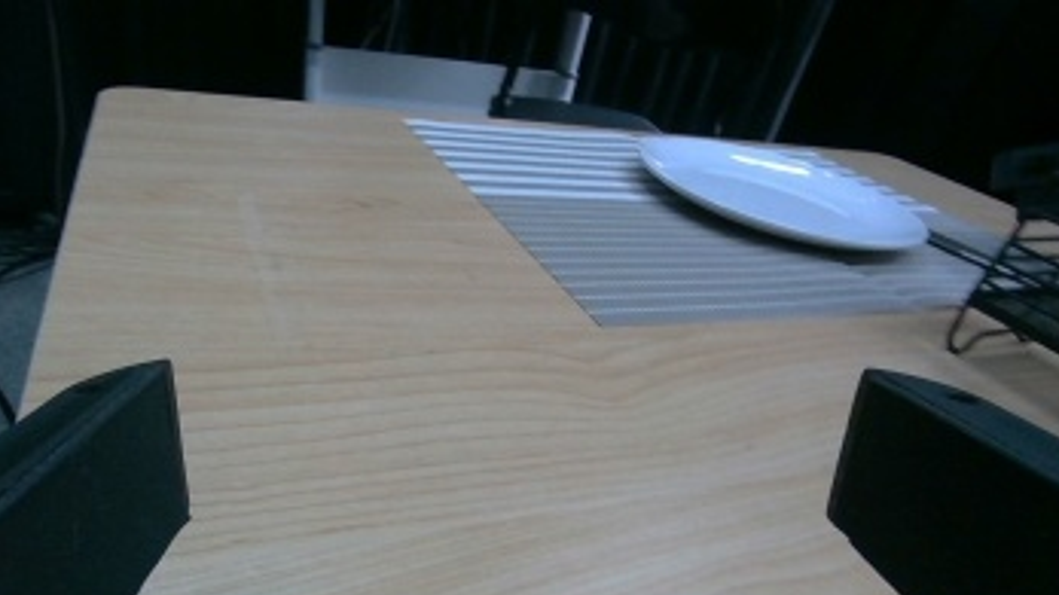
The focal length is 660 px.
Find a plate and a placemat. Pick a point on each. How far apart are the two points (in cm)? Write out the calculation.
Plate: at (785, 196), depth ≈ 50.3 cm
Placemat: at (654, 263), depth ≈ 36.3 cm
Gap across the image ≈ 16.4 cm
Depth gap = 50.3 - 36.3 = 14.0 cm
Straight-line distance = sqrt(gap across the image^2 + depth gap^2) = sqrt(16.4^2 + 14.0^2) = 21.6 cm
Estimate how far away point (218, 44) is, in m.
1.817
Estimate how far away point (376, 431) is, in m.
0.213
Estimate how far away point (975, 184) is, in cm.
133.3
